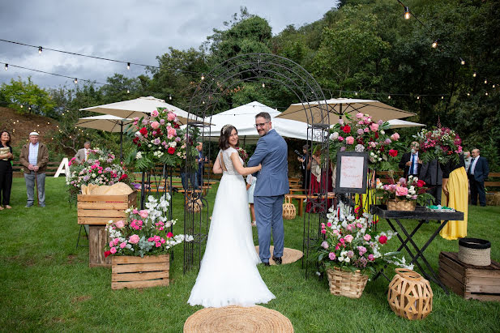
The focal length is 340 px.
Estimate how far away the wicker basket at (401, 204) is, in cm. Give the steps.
Edges: (386, 204), (415, 206)
Real size ≈ 33.8 cm
Size in pixels = √((415 − 386)² + (206 − 204)²) = 29 px
Depth = focal length × real size / size in pixels = 340 × 33.8 / 29 = 396.3 cm
